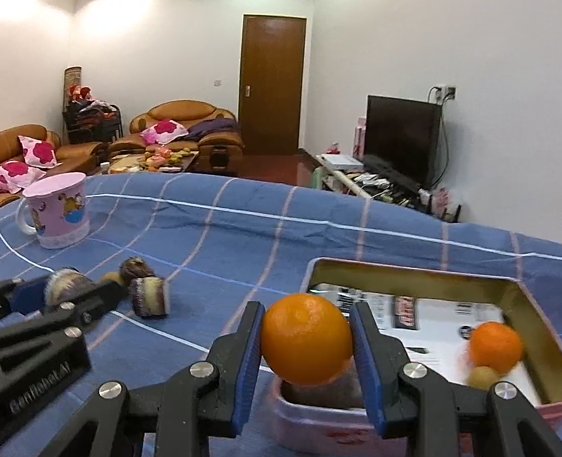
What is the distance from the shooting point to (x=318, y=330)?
10.1 cm

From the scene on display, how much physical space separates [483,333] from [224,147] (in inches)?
129.62

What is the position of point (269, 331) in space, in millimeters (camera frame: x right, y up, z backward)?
(-4, -36, -106)

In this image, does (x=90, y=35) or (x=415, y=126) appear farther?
(x=90, y=35)

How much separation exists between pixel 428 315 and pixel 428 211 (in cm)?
122.2

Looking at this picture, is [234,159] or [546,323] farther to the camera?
[234,159]

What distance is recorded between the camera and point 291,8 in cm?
363.8

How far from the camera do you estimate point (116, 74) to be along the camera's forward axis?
3532 mm

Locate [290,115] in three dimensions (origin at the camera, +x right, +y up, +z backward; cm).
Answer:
(12.3, 164.1, -431.4)

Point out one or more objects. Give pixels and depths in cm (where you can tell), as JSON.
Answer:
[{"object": "pink rectangular tin", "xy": [553, 388]}, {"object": "glossy round orange", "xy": [306, 345], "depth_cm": 9.9}]

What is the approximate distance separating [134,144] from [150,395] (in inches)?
138.60

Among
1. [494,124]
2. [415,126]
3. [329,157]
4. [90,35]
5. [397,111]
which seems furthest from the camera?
[90,35]

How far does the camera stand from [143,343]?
0.22 metres

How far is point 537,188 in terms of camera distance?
887mm

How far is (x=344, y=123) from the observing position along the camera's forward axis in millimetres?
2898

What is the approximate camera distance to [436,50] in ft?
4.62

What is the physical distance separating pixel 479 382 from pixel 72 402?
28.0 cm

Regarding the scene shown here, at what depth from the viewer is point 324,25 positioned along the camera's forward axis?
325.5cm
